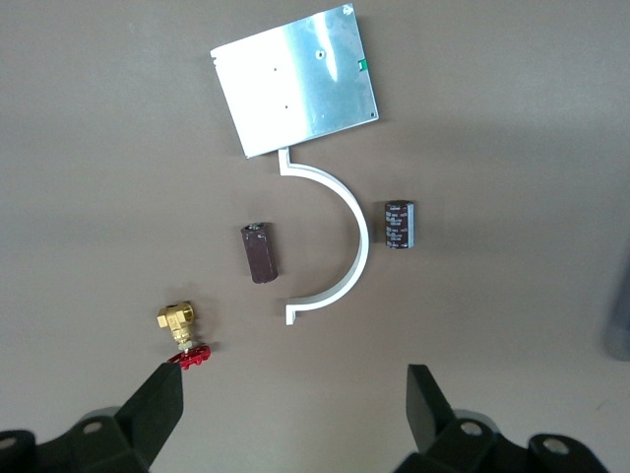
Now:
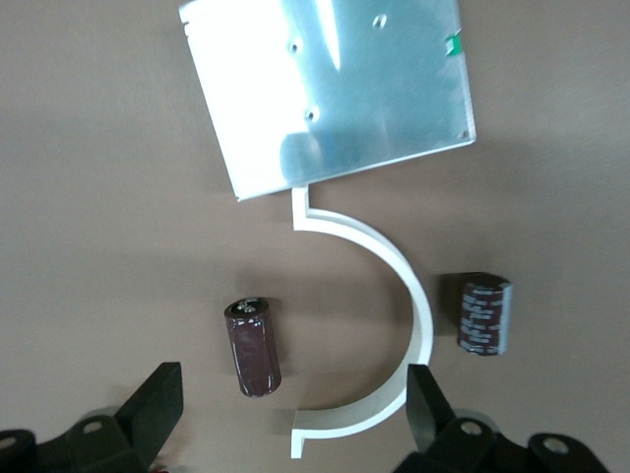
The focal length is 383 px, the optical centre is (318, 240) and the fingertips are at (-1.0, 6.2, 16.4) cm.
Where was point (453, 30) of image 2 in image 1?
[361, 57]
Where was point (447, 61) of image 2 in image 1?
[359, 74]
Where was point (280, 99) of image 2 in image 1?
[269, 98]
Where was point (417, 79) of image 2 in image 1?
[344, 84]
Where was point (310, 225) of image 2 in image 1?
[290, 172]
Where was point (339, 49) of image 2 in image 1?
[299, 70]
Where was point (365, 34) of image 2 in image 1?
[313, 61]
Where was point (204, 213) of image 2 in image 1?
[225, 169]
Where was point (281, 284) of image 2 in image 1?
[275, 212]
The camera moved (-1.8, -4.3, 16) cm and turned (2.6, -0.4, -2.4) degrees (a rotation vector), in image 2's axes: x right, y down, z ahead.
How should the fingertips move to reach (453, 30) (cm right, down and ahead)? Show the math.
In image 1: (361, 57)
Lens distortion: small
Without the rotation = (361, 57) rotated by (-2.6, 0.4, 2.4) degrees = (370, 80)
Parallax in x = 370 − 453 = -83 px
Pixels from centre = 370 − 318 = 52 px
Depth = (focal length × move right − pixels from centre × move ahead) / parallax = (383 × (-1.8) − 52 × 16) / (-83) = (-689.4 − 832) / (-83) = -1521.4 / (-83) = 18.3 cm
Right of the camera ≈ 6.5 cm
Down from the camera ≈ -10.2 cm
From the fingertips = (right, down, depth) − fingertips = (6.5, -10.2, 18.3) − (-1.0, 6.2, 16.4) = (7.5, -16.4, 1.9) cm
Is that point where the fingertips would close? no
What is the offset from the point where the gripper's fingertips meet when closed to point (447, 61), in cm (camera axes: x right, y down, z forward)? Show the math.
In image 1: (359, 74)
Lens distortion: small
Without the rotation = (359, 74) rotated by (-2.6, 0.4, 2.4) degrees = (367, 96)
Parallax in x = 367 − 447 = -80 px
Pixels from centre = 367 − 318 = 49 px
Depth = (focal length × move right − pixels from centre × move ahead) / parallax = (383 × (-1.8) − 49 × 16) / (-80) = (-689.4 − 784) / (-80) = -1473.4 / (-80) = 18.4 cm
Right of the camera = (x − centre x) × depth / focal length = (447 − 318) × 18.4 / 383 = 6.2 cm
Down from the camera = (y − centre y) × depth / focal length = (61 − 240) × 18.4 / 383 = -8.6 cm
From the fingertips = (right, down, depth) − fingertips = (6.2, -8.6, 18.4) − (-1.0, 6.2, 16.4) = (7.2, -14.8, 2.0) cm
Is that point where the fingertips would close? no
